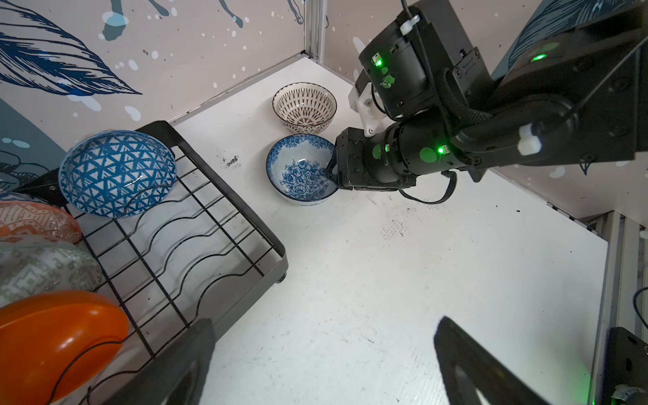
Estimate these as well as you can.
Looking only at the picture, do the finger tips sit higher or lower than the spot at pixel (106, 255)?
The finger tips are lower in the picture.
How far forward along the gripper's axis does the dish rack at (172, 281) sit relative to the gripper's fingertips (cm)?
Along where the gripper points, the separation between its tips and the dish rack at (172, 281) is 14.6 cm.
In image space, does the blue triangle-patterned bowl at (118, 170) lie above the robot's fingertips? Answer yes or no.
Yes.
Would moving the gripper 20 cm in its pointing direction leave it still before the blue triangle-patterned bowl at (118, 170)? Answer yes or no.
yes
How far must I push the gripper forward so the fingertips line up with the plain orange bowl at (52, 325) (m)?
The axial distance from the jaws to the plain orange bowl at (52, 325) is 0.075 m.
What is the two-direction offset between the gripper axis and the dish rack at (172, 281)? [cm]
To line the gripper up with the dish rack at (172, 281) in its own frame, it should move 18.1 cm left and 12.3 cm down.
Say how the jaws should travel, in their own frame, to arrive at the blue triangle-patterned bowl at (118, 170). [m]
The fingertips will meet the blue triangle-patterned bowl at (118, 170) after a gripper-frame move of 0.288 m left, 0.026 m down and 0.248 m forward.
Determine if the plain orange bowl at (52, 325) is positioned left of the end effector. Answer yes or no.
yes
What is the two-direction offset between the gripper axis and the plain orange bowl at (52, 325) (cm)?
Aligning the claw with the plain orange bowl at (52, 325) in the gripper's frame takes 23.9 cm left and 9.8 cm down.
